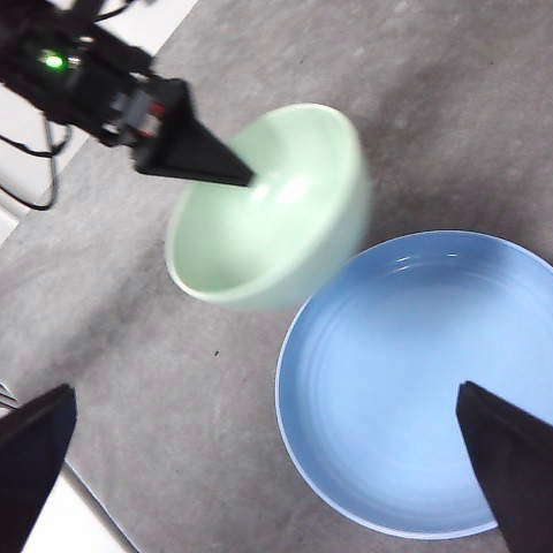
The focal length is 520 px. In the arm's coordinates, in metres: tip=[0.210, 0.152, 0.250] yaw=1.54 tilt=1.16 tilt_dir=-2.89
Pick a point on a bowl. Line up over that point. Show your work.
Bowl: pixel (269, 212)
Going straight down, the gripper lands: below the picture
Error right in the picture ≈ -0.083 m
Error up in the picture ≈ 0.236 m
Picture right, in the arm's axes = (cos(yaw), sin(yaw)) = (cos(1.54), sin(1.54)) = (0.031, 1.000)
Picture up, in the arm's axes = (-sin(yaw), cos(yaw)) = (-1.000, 0.031)
Move = error right × picture right + error up × picture up = -0.083 × (0.031, 1.000) + 0.236 × (-1.000, 0.031) = (-0.239, -0.076) m
Goal = tip + move = (0.210, 0.152) + (-0.239, -0.076) = (-0.029, 0.076) m
Distance to move = √((-0.239)² + (-0.076)²) = 0.251 m
Lined up before moving (within 0.02 m)? 0.251 ≥ 0.02, so no
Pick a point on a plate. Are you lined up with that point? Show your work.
Plate: pixel (441, 381)
Going straight down, the gripper lands: below the picture
Error right in the picture ≈ -0.001 m
Error up in the picture ≈ 0.106 m
Picture right, in the arm's axes = (cos(yaw), sin(yaw)) = (cos(1.54), sin(1.54)) = (0.031, 1.000)
Picture up, in the arm's axes = (-sin(yaw), cos(yaw)) = (-1.000, 0.031)
Move = error right × picture right + error up × picture up = -0.001 × (0.031, 1.000) + 0.106 × (-1.000, 0.031) = (-0.106, 0.002) m
Goal = tip + move = (0.210, 0.152) + (-0.106, 0.002) = (0.104, 0.154) m
Distance to move = √((-0.106)² + 0.002²) = 0.106 m
Lined up (within 0.02 m)? 0.106 ≥ 0.02, so no
